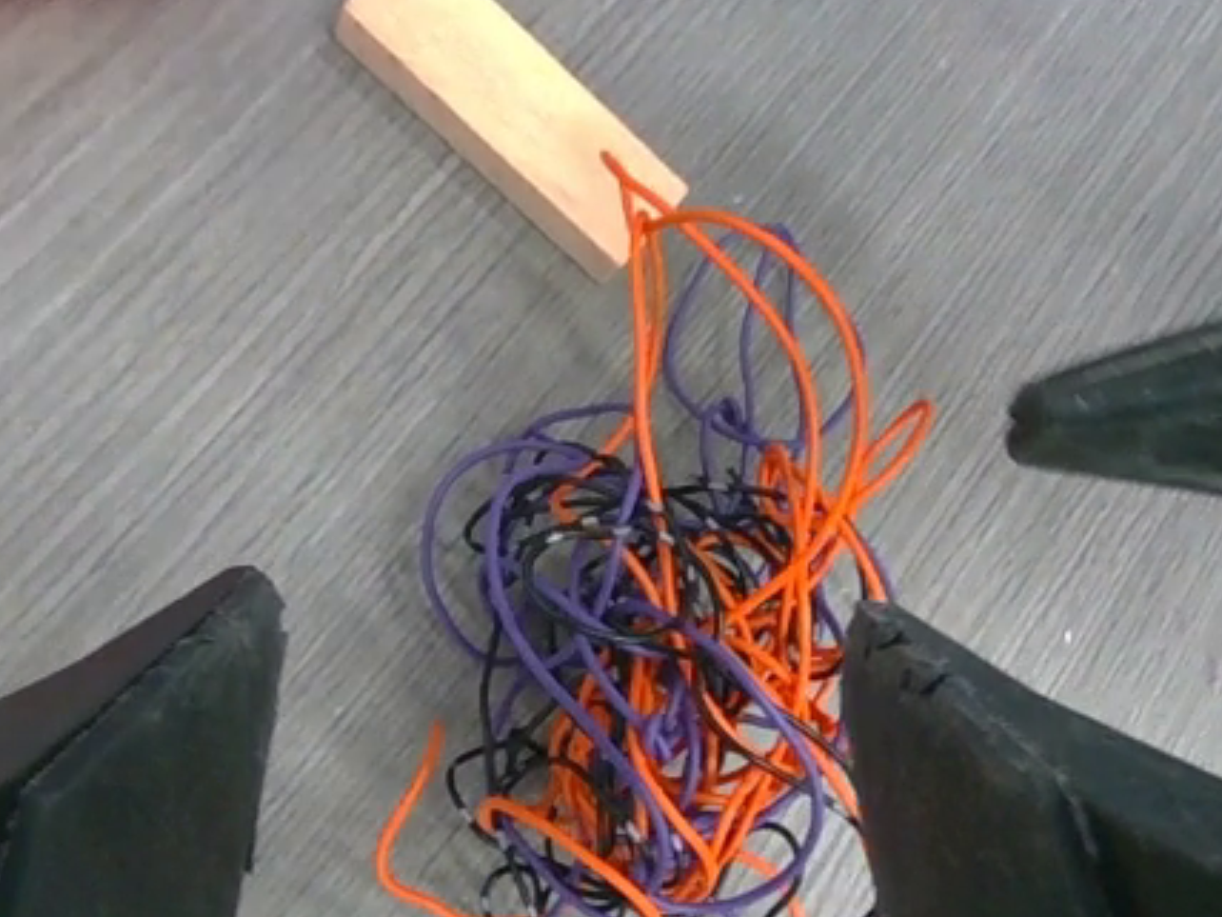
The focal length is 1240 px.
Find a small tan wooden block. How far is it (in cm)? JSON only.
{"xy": [435, 35], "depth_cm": 24.3}
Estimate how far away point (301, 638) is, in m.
0.232
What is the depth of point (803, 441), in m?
0.267
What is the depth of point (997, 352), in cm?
29.2
